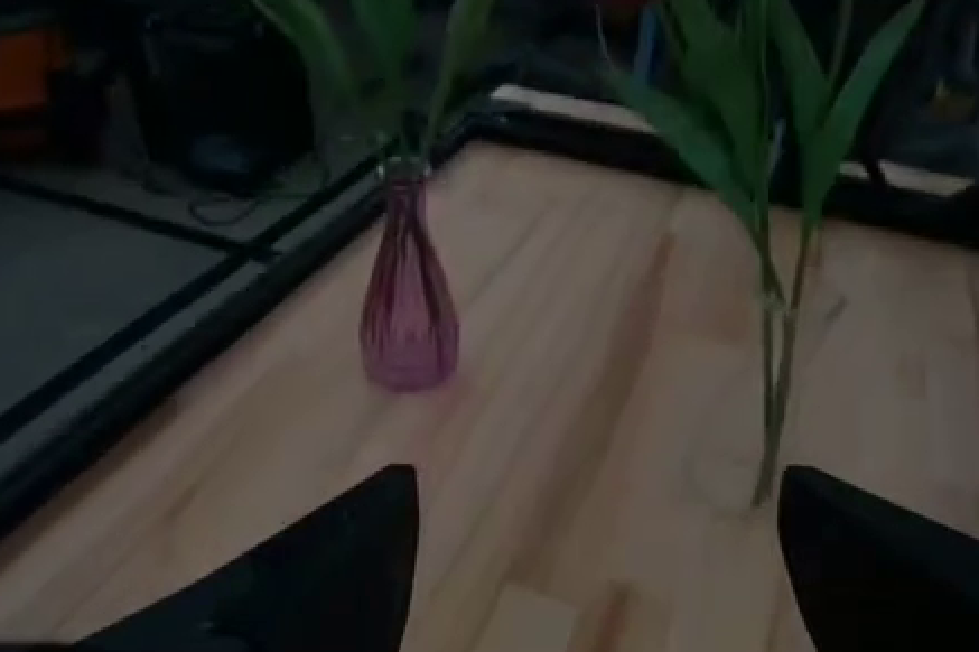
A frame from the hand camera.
Is the purple vase within a radius of 0.2 m around the gripper fingertips? No.
